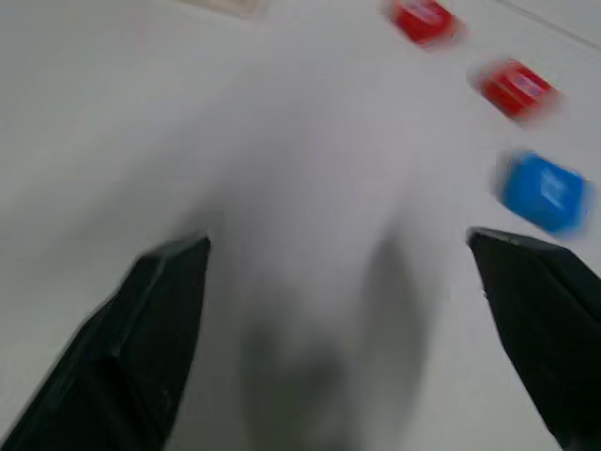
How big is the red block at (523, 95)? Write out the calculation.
Real size ≈ 3.4 cm
Edge pixels: (493, 70), (540, 110)
Size in the image = √((540 - 493)² + (110 - 70)²) = 62 px
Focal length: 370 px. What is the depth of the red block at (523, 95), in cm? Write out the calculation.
Depth = focal length · real size / size in the image = 370 · 3.4 / 62 = 20.3 cm
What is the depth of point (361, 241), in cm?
14.8
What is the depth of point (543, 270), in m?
0.070
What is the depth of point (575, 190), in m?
0.161
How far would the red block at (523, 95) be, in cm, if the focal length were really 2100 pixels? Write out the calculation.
Depth = focal length · real size / size in the image = 2100 · 3.4 / 62 = 115.2 cm
